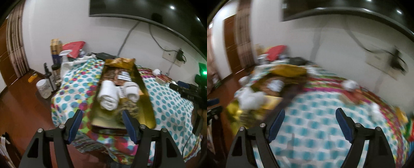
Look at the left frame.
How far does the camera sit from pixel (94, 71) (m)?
0.388m
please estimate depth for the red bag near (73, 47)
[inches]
20.4in
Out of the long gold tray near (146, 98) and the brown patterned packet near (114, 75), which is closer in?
the long gold tray
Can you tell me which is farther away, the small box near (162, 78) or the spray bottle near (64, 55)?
the spray bottle
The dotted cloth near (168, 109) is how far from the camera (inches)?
9.0in
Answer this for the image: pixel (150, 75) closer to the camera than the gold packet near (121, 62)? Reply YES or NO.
NO
